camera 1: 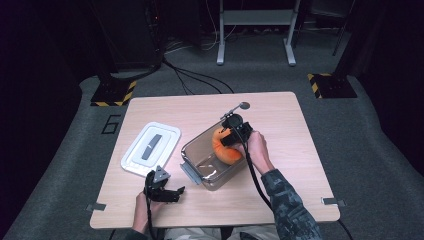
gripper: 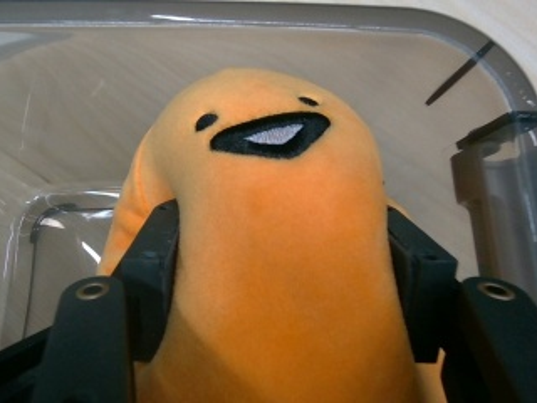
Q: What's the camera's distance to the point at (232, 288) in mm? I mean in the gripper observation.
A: 74 millimetres
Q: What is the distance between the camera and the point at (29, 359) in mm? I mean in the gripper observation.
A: 60 millimetres
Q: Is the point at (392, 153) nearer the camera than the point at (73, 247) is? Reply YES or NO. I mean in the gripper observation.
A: NO
